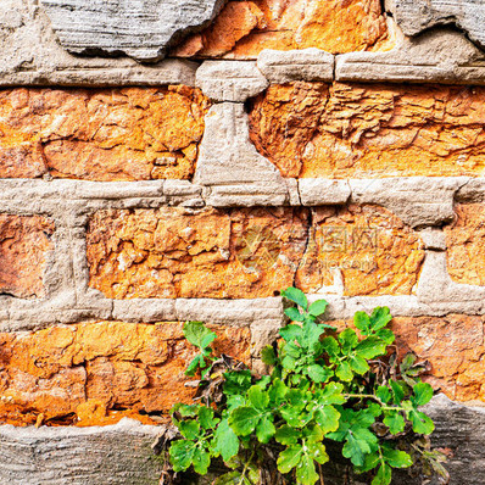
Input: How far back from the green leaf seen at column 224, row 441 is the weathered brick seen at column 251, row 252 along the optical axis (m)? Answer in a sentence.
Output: In this image, the weathered brick seen at column 251, row 252 is behind the green leaf seen at column 224, row 441 by roughly 0.060 m.
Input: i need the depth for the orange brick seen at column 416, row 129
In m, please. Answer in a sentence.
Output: Measured from the camera, the orange brick seen at column 416, row 129 is 0.453 m away.
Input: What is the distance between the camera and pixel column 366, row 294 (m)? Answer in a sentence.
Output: The distance from the camera to pixel column 366, row 294 is 0.460 m.
